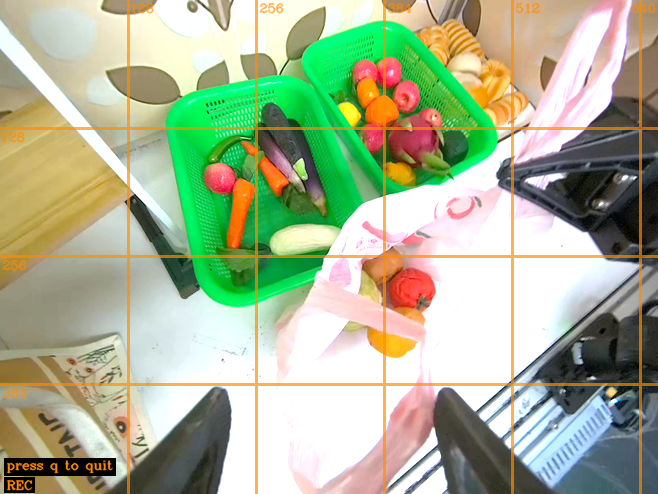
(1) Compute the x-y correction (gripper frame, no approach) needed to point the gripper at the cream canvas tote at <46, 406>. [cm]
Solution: left 24.3 centimeters, down 13.1 centimeters
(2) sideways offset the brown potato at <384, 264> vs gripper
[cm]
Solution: right 8.6 centimeters
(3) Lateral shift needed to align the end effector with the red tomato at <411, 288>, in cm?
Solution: right 12.7 centimeters
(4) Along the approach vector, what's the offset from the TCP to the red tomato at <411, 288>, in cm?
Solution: 29.5 centimeters
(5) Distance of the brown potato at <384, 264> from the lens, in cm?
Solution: 44.2 centimeters
